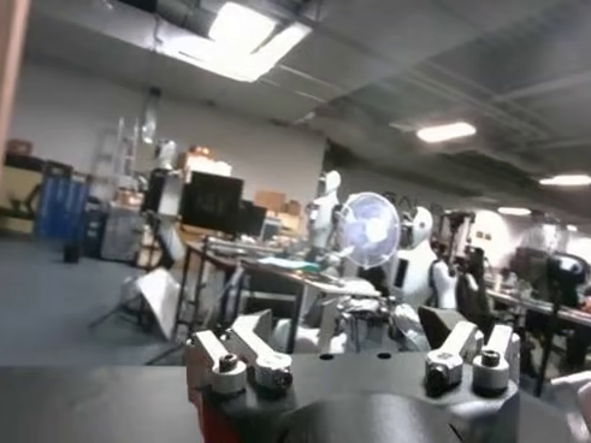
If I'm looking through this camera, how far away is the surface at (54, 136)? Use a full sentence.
The z-distance from the camera to the surface at (54, 136) is 716.5 cm.
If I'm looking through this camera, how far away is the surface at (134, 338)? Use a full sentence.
The z-distance from the camera to the surface at (134, 338) is 302.6 cm.
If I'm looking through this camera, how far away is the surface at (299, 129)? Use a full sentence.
The z-distance from the camera to the surface at (299, 129) is 774.6 cm.
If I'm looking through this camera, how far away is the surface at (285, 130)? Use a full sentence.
The z-distance from the camera to the surface at (285, 130) is 771.9 cm.
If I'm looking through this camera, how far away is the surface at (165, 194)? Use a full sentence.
The z-distance from the camera to the surface at (165, 194) is 301.0 cm.
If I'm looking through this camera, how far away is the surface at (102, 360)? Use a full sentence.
The z-distance from the camera to the surface at (102, 360) is 255.8 cm.
